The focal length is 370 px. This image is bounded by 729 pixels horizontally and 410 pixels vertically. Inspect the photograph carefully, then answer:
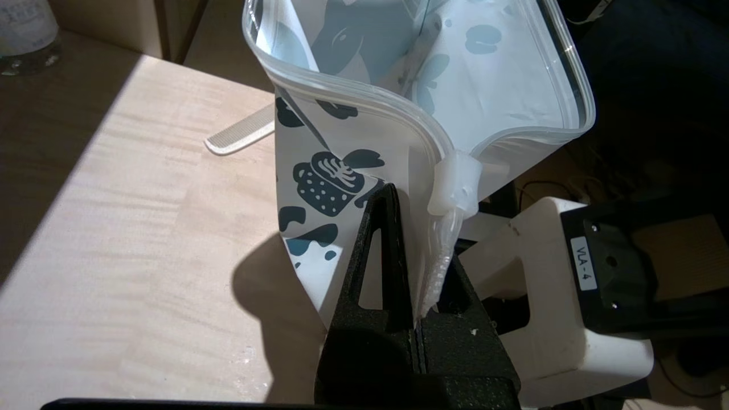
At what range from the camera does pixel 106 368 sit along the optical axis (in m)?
0.22

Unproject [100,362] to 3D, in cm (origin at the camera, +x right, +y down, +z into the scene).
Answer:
(-16.2, 9.2, 22.3)

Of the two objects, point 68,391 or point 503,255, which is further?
point 503,255

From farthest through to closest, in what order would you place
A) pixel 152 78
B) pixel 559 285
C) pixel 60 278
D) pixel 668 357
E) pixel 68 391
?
pixel 668 357 → pixel 152 78 → pixel 559 285 → pixel 60 278 → pixel 68 391

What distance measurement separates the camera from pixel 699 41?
4.537 feet

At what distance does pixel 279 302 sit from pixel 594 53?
5.065 feet

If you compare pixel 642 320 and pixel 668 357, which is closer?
pixel 642 320

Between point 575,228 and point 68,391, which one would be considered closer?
point 68,391

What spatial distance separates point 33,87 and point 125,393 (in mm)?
245

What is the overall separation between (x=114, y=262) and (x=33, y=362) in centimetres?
6.8

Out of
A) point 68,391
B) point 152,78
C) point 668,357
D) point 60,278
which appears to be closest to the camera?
point 68,391

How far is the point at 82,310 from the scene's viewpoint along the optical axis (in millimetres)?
232

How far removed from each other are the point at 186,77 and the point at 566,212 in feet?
1.14

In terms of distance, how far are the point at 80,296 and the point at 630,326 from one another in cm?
35.1

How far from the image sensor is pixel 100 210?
0.859 feet

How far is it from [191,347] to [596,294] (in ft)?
0.90

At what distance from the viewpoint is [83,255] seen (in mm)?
246

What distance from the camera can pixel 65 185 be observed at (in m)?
0.26

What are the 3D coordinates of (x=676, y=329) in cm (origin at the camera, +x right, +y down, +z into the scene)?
(18.8, 7.2, 22.4)

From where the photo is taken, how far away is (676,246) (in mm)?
260

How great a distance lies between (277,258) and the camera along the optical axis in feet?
0.95

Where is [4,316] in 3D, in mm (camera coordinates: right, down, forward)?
(-215, 62, 218)

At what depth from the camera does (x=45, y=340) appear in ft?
0.72
